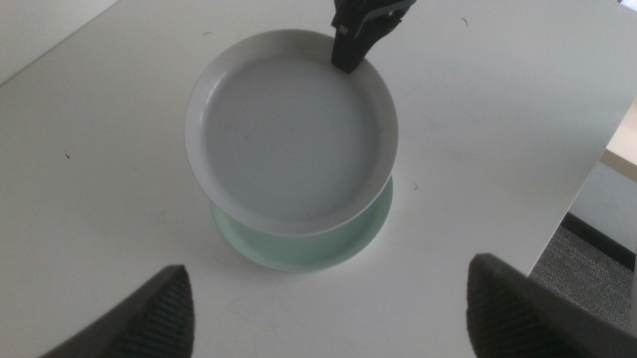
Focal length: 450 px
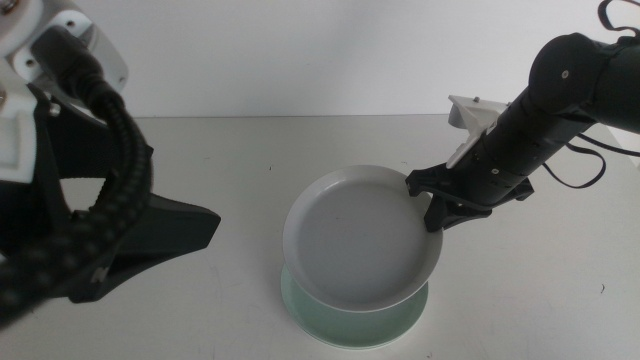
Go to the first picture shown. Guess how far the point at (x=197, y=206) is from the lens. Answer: Around 0.48 meters.
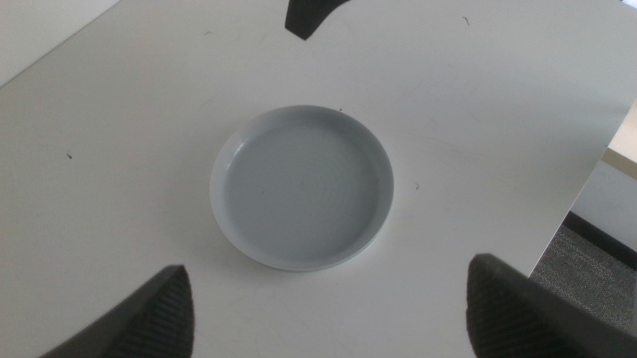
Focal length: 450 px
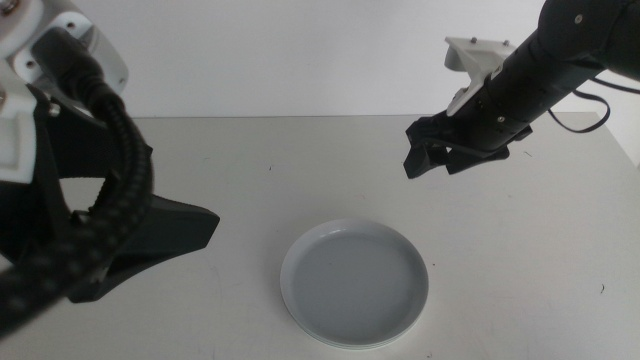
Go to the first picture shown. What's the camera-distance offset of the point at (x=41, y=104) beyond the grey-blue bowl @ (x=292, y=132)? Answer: The point at (x=41, y=104) is 0.17 meters farther back.
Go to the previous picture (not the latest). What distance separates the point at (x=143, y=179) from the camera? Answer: 0.51 meters.
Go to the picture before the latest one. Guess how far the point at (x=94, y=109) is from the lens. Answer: It's about 0.56 meters away.
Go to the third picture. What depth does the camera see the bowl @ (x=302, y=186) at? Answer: Around 0.48 meters.
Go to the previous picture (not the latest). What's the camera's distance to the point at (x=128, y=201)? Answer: I'd estimate 0.49 meters.
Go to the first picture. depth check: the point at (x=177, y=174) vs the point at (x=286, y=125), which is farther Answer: The point at (x=177, y=174) is deeper.
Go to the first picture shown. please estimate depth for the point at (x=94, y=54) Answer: Around 0.61 meters.
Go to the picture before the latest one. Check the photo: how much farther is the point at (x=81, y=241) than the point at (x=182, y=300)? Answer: 0.35 meters farther.
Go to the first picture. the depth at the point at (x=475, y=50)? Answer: I'd say 0.58 meters.
